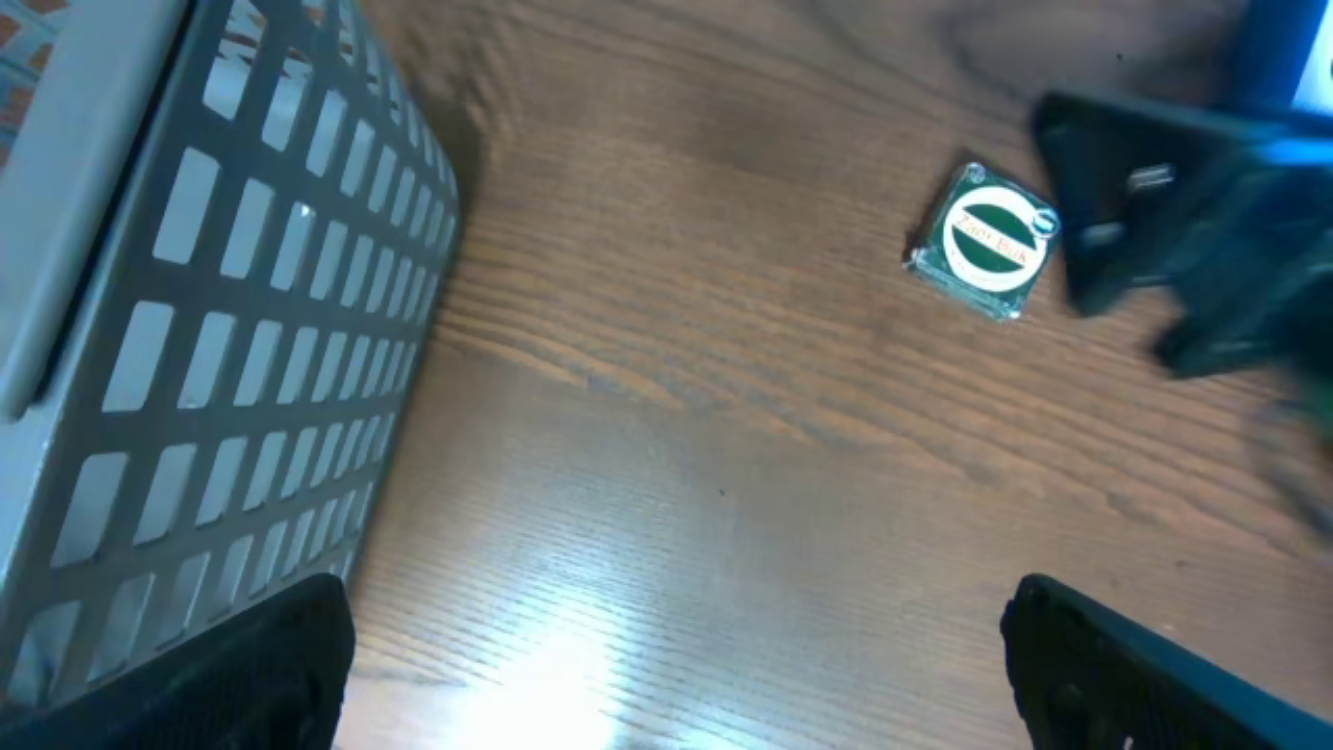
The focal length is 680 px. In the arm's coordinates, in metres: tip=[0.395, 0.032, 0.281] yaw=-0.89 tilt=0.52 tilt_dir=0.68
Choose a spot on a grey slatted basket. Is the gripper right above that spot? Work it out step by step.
Grey slatted basket: pixel (234, 284)
Where the gripper would land: (670, 470)
Gap right in the image ≈ -0.118 m
Gap up in the image ≈ 0.063 m
Image right, in the arm's axes = (cos(yaw), sin(yaw)) = (cos(-0.89), sin(-0.89)) = (0.629, -0.777)
Image up, in the arm's axes = (-sin(yaw), cos(yaw)) = (0.777, 0.629)
Move = gap right · image right + gap up · image up = -0.118 · (0.629, -0.777) + 0.063 · (0.777, 0.629) = (-0.025, 0.131) m
New position = tip + move = (0.395, 0.032) + (-0.025, 0.131) = (0.370, 0.163) m
Distance to move = √((-0.025)² + 0.131²) = 0.133 m
Lined up (within 0.02 m)? 0.133 ≥ 0.02, so no
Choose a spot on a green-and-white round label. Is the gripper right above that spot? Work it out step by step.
Green-and-white round label: pixel (1002, 230)
Where the gripper would land: (670, 470)
Gap right in the image ≈ 0.176 m
Gap up in the image ≈ 0.129 m
Image right, in the arm's axes = (cos(yaw), sin(yaw)) = (cos(-0.89), sin(-0.89)) = (0.629, -0.777)
Image up, in the arm's axes = (-sin(yaw), cos(yaw)) = (0.777, 0.629)
Move = gap right · image right + gap up · image up = 0.176 · (0.629, -0.777) + 0.129 · (0.777, 0.629) = (0.211, -0.056) m
New position = tip + move = (0.395, 0.032) + (0.211, -0.056) = (0.606, -0.024) m
Distance to move = √(0.211² + (-0.056)²) = 0.218 m
Lined up (within 0.02 m)? 0.218 ≥ 0.02, so no
